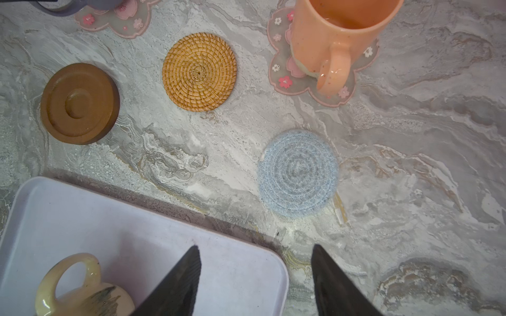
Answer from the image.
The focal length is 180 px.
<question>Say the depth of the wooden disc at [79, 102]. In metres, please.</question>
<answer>0.256 metres.</answer>
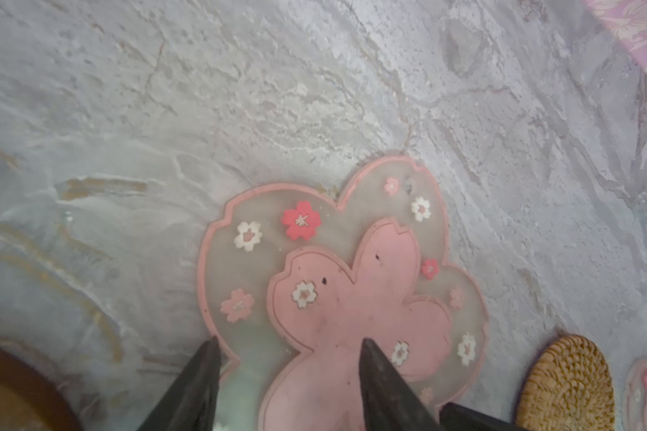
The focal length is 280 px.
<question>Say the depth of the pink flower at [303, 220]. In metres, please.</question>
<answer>0.112 metres.</answer>
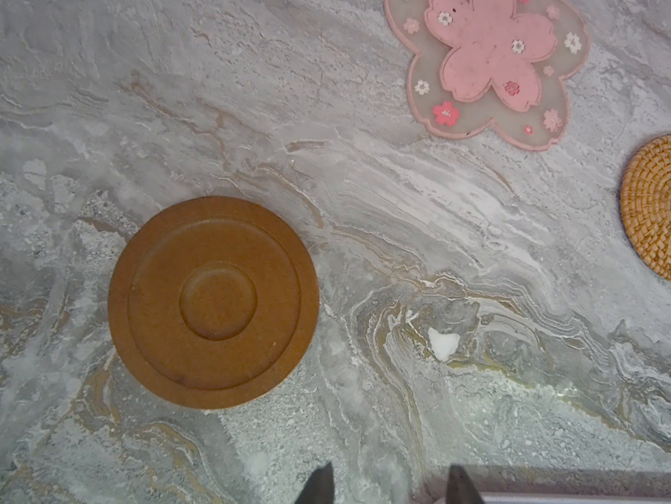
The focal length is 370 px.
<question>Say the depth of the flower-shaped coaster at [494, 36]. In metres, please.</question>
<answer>0.265 metres.</answer>
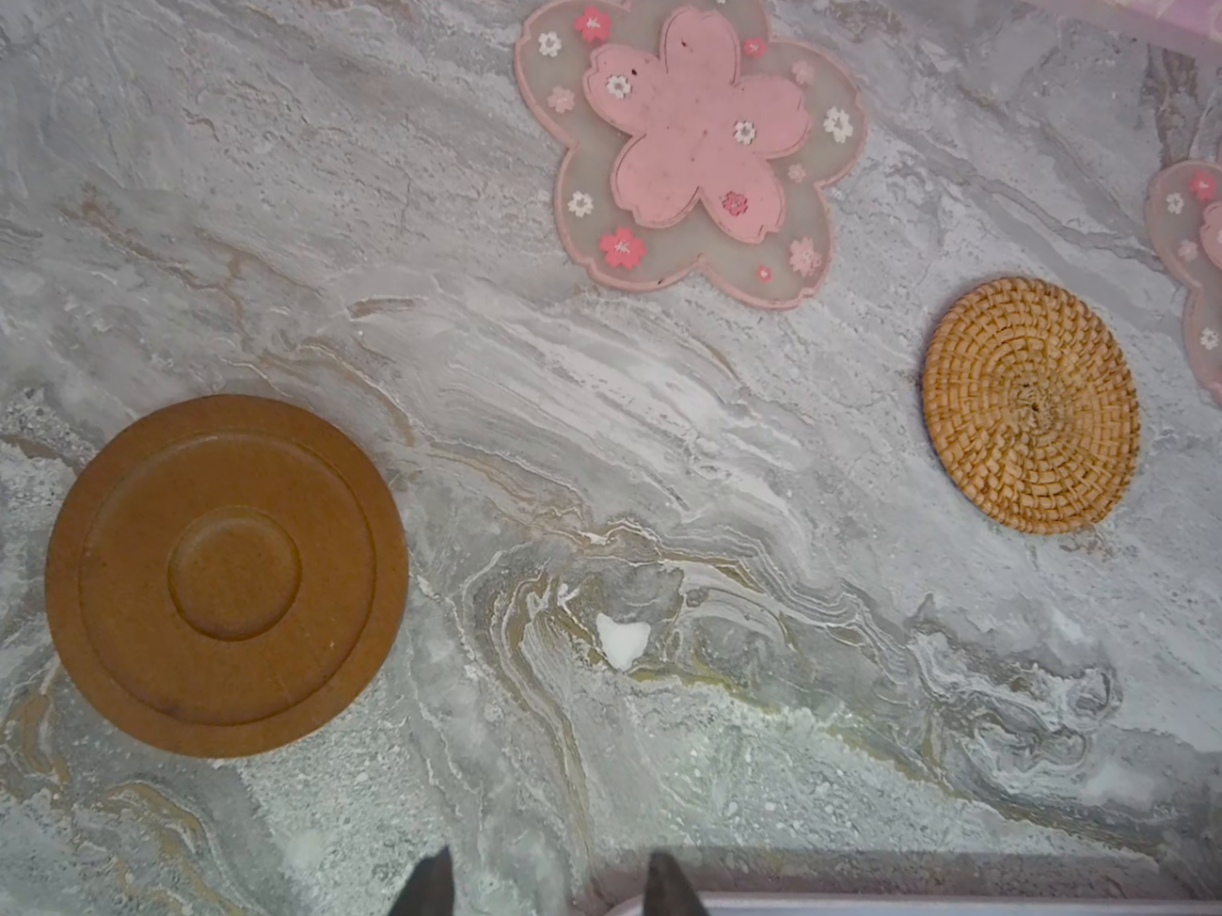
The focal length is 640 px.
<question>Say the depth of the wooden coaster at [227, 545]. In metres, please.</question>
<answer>0.211 metres.</answer>
